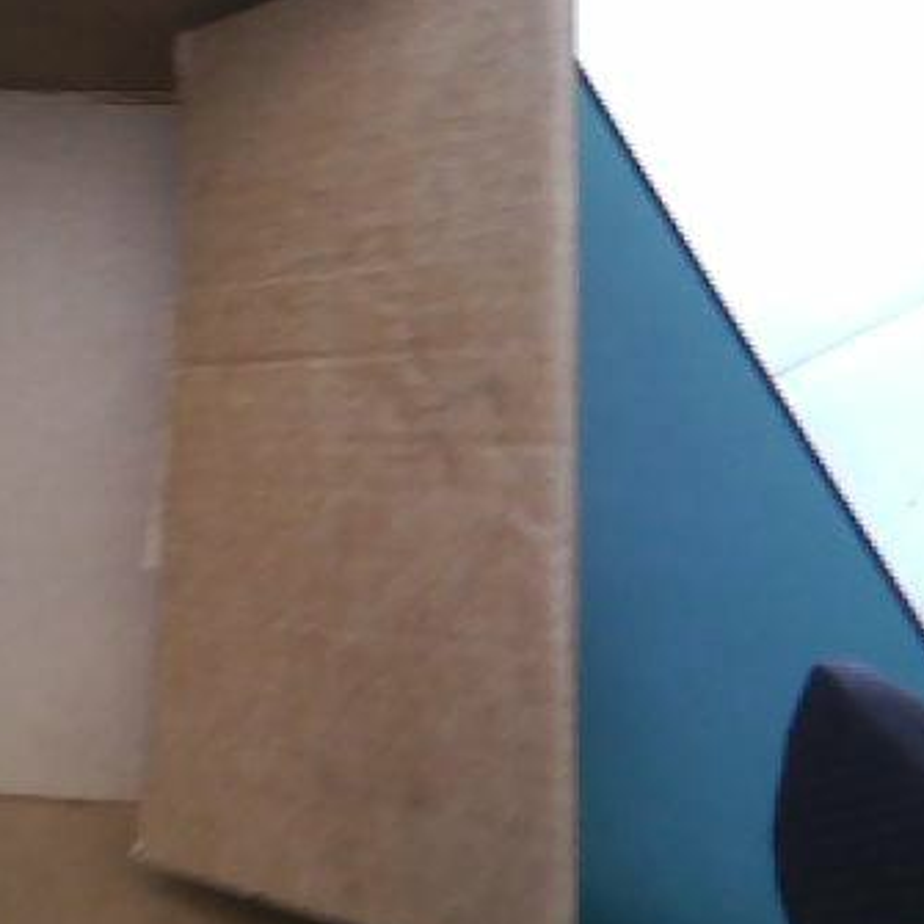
To line the gripper up with the box at 81,249, it needs to move 5.2 centimetres left.
Seen from the camera, the box at 81,249 lies at a depth of 34.5 centimetres.
